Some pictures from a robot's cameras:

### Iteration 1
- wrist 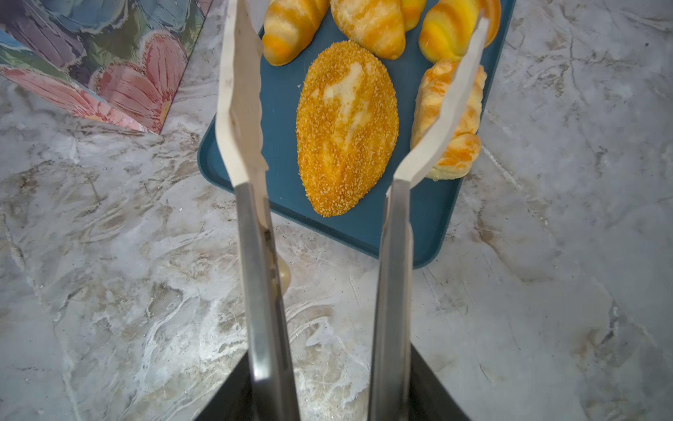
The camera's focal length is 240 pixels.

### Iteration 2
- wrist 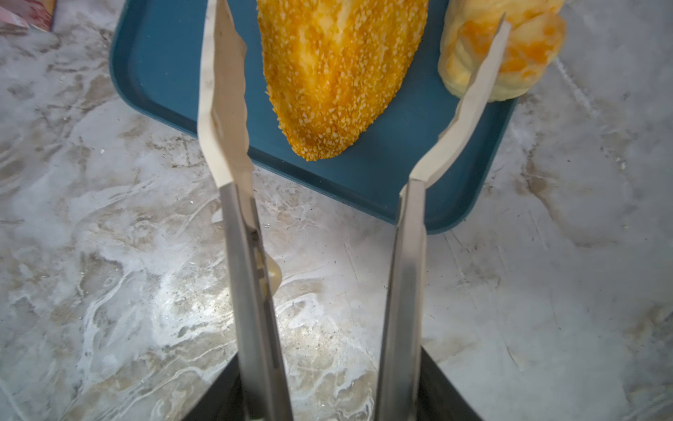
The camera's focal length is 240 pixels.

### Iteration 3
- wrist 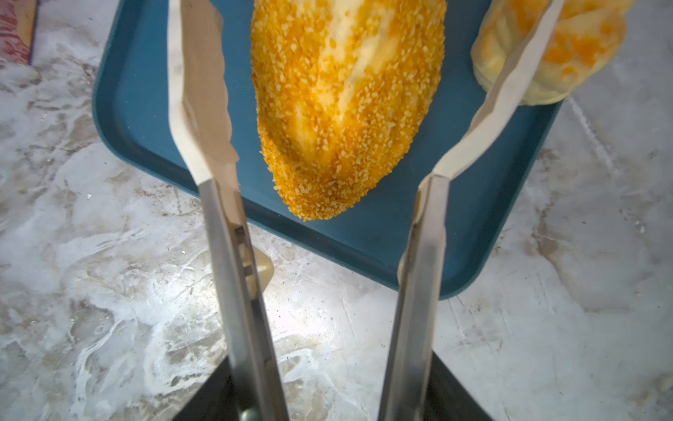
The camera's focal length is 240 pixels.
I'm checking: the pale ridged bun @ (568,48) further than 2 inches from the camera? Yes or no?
Yes.
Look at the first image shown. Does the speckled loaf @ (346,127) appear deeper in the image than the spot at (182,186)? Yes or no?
No.
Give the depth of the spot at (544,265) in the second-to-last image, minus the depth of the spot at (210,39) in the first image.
-5.0 inches.
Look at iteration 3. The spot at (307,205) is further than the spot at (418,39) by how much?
Approx. 1.3 inches.
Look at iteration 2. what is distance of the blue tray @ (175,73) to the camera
Approx. 6.8 inches.
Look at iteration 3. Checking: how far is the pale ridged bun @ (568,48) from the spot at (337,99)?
Approx. 4.3 inches.
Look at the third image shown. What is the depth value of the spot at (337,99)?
Approx. 3.8 inches.
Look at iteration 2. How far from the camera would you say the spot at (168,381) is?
Approx. 7.0 inches.
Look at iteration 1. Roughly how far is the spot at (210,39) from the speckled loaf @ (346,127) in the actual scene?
Approx. 9.4 inches.
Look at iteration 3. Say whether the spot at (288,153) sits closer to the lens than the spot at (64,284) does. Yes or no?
Yes.
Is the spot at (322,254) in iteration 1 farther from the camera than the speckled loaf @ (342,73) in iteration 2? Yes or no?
Yes.
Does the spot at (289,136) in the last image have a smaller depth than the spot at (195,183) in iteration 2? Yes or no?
Yes.
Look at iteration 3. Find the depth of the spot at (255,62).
Approx. 4.4 inches.
